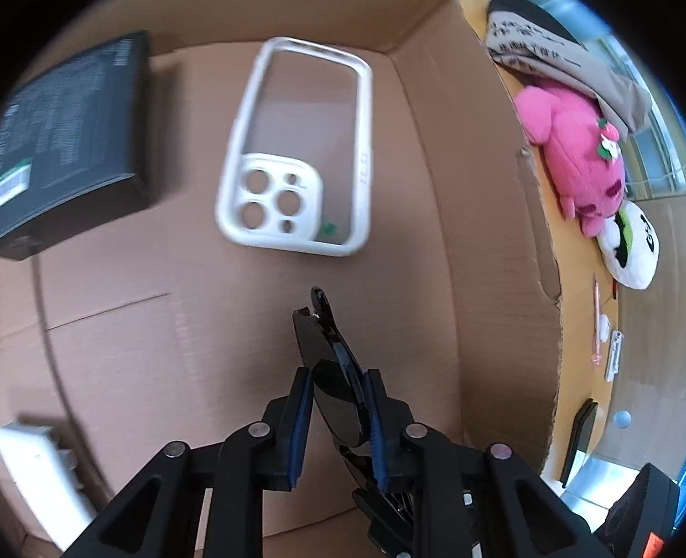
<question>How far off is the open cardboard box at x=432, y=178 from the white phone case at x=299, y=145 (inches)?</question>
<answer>Close to 3.4 inches.</answer>
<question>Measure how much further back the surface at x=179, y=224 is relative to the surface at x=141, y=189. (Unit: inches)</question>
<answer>That's about 0.8 inches.</answer>
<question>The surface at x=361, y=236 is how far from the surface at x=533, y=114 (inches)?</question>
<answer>I'd say 10.7 inches.</answer>
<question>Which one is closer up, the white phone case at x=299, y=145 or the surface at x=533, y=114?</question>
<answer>The white phone case at x=299, y=145 is the nearer one.</answer>
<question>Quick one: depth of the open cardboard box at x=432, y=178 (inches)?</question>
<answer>Close to 6.6 inches.</answer>
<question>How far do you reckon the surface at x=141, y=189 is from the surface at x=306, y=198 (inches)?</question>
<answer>Estimated: 3.2 inches.</answer>
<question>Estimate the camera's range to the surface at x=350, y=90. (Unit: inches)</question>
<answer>Around 6.0 inches.</answer>
